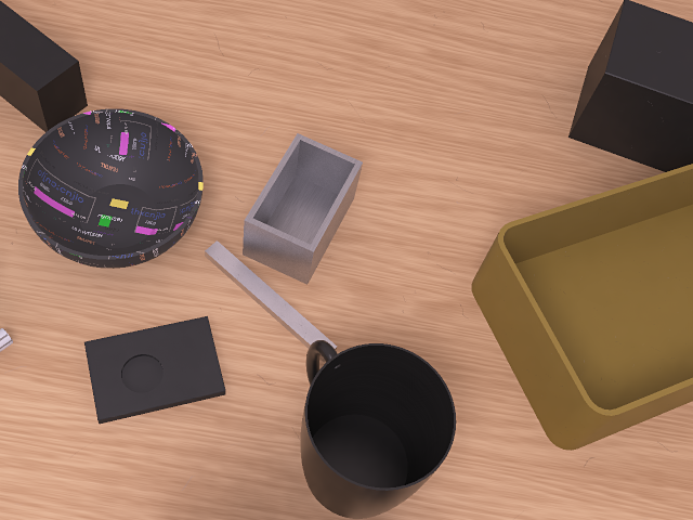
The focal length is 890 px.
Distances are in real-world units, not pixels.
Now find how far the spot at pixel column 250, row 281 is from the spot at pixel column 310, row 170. About 5 inches
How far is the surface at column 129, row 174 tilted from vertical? About 56 degrees
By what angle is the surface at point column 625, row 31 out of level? About 0 degrees
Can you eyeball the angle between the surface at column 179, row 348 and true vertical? About 90 degrees
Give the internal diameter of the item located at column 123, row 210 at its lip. About 5 inches
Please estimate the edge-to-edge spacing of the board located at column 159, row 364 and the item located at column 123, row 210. About 2 inches
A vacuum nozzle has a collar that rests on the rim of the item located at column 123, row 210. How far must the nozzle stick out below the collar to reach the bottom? About 2 inches
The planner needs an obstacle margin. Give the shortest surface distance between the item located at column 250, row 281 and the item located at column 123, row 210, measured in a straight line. About 1 inch
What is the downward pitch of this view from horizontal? About 60 degrees
